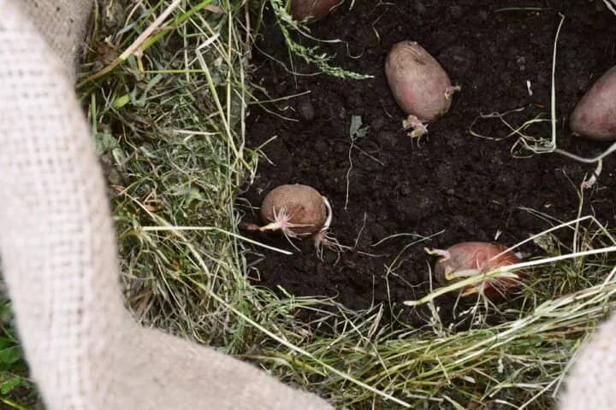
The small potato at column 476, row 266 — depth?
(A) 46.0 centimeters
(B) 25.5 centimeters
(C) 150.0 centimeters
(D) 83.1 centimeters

D

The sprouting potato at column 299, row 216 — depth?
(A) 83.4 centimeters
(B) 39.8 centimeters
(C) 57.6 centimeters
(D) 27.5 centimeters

A

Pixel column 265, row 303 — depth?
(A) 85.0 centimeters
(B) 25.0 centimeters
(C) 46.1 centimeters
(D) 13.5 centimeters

A

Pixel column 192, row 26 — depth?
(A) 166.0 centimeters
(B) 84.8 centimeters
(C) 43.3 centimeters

B

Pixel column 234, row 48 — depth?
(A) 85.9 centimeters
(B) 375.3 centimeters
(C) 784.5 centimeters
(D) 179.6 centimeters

A

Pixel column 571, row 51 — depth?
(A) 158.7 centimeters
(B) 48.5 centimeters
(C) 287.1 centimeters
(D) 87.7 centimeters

D

